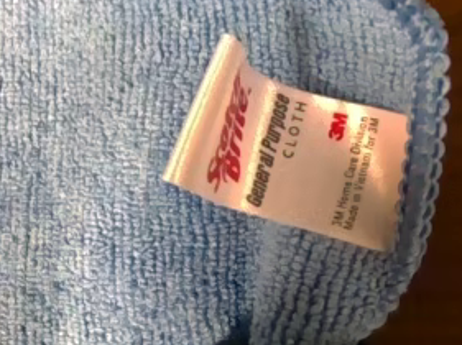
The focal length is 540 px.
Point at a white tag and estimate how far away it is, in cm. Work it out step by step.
Location: (286, 140)
Edges: (193, 108), (400, 197)
Size in the image = √((400 − 193)² + (197 − 108)²) = 225 px
Actual size ≈ 3.9 cm
Depth = focal length × actual size / size in the image = 540 × 3.9 / 225 = 9.4 cm
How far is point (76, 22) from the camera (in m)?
0.10
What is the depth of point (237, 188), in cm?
9.0
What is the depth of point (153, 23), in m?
0.10
